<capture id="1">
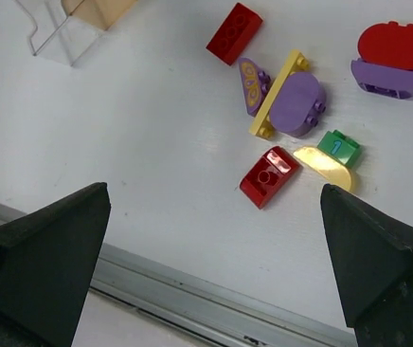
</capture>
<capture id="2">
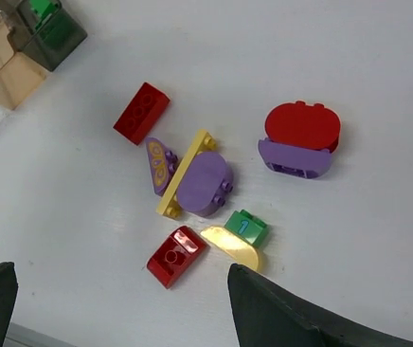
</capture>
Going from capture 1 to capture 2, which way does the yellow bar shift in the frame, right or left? left
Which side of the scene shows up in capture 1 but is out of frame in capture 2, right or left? left
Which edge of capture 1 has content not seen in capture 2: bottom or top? bottom
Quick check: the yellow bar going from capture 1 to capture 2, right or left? left
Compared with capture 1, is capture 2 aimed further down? no
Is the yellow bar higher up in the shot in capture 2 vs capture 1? no
